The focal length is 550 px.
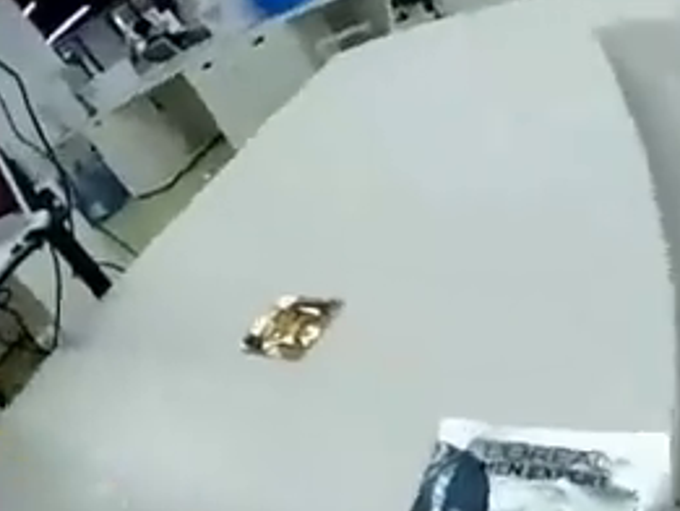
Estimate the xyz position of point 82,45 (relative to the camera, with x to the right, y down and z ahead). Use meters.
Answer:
(-2.462, -2.301, 4.966)

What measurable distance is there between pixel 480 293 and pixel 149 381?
27.9 cm

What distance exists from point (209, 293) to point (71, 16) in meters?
5.59

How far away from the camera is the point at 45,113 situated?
368.8cm

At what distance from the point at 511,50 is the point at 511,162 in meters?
0.33

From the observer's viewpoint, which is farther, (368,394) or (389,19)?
(389,19)

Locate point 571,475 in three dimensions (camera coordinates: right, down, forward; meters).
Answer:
(0.110, 0.089, 0.217)

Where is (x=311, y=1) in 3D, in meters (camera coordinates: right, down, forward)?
(-0.059, -1.285, 2.577)

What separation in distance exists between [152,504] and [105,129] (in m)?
3.66

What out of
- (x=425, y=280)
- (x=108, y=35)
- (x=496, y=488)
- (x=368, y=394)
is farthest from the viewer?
(x=108, y=35)

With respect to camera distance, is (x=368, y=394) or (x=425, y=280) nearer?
(x=368, y=394)

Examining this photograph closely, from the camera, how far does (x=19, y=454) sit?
1.387 ft

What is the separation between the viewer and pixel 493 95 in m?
0.61

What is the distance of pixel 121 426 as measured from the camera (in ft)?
1.30

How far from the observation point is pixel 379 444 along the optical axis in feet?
0.93

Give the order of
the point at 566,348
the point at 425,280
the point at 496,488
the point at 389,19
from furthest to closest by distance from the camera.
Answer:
1. the point at 389,19
2. the point at 425,280
3. the point at 566,348
4. the point at 496,488

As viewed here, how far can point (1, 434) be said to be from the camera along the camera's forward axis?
1.554 feet

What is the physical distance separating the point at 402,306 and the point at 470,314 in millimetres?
54

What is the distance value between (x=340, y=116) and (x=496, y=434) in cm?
60.7

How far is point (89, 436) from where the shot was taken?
0.40 m

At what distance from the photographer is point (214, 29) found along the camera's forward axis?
2.85m

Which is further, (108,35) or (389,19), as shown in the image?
(108,35)

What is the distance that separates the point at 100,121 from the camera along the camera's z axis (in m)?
3.45
